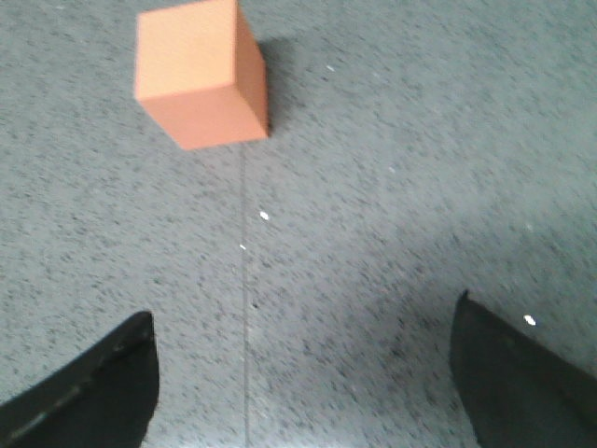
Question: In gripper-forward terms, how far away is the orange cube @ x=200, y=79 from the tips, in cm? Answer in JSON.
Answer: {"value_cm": 16.7}

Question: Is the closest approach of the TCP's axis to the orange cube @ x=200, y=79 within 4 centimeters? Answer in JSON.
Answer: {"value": false}

